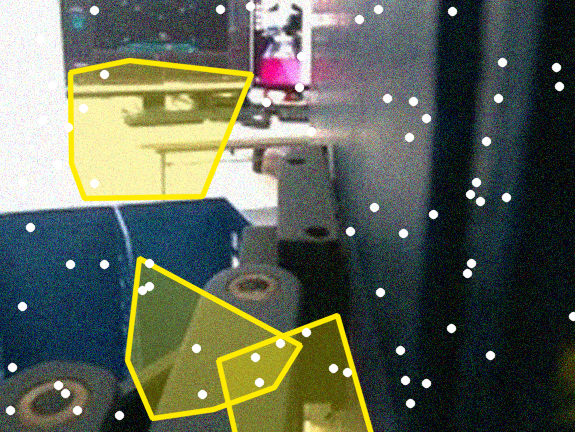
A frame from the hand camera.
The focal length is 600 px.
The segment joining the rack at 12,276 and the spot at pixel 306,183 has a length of thirty-six centimetres.
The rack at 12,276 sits forty-two centimetres from the camera.
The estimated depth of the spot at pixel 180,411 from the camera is six centimetres.
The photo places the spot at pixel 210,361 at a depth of seven centimetres.
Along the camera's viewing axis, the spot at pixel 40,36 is one hundred seventy-three centimetres out.
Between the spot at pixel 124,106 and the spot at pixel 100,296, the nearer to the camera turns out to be the spot at pixel 100,296.
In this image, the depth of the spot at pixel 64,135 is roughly one hundred eighty-three centimetres.
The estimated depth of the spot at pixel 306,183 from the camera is twelve centimetres.
